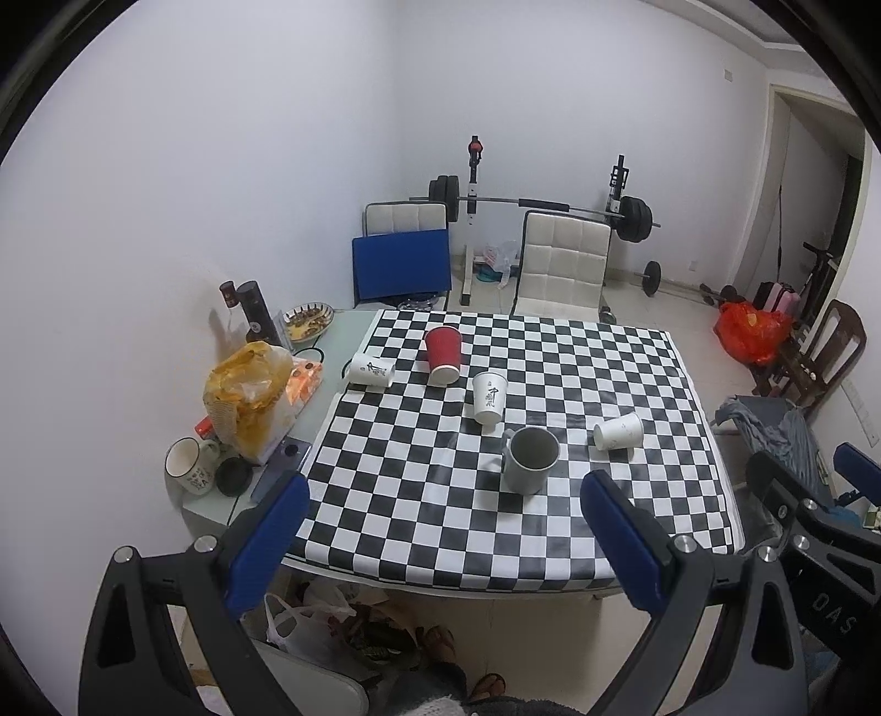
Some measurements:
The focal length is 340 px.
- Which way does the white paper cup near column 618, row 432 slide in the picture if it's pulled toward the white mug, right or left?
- left
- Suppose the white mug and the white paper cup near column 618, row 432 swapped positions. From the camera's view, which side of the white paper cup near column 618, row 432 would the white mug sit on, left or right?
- right
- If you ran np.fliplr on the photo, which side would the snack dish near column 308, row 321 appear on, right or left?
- right
